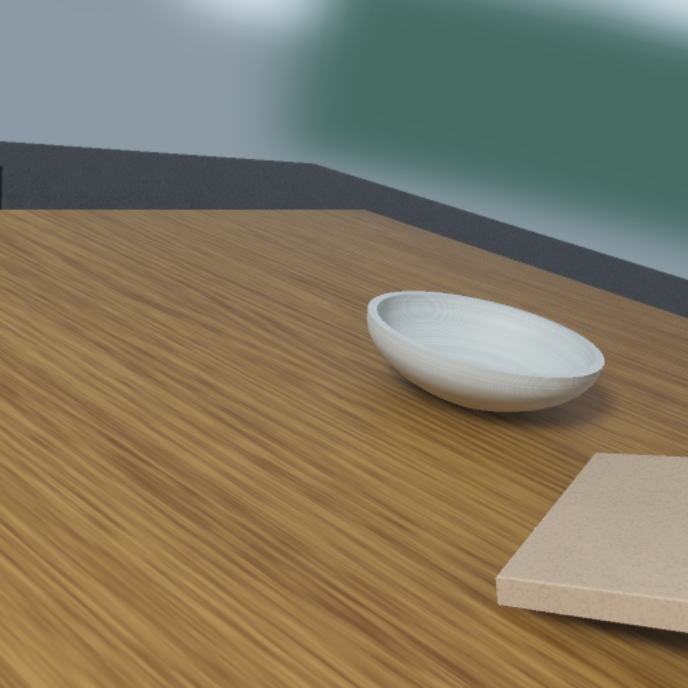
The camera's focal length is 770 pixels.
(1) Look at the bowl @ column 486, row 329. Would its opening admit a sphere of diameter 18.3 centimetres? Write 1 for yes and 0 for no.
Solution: 0
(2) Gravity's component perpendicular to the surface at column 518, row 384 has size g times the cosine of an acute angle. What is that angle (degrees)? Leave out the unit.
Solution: 79
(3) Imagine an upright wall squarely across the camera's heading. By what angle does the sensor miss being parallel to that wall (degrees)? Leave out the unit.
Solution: 19
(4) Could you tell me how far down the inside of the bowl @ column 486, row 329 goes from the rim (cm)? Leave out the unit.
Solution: 3.0
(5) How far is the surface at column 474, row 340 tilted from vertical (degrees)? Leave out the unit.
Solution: 51
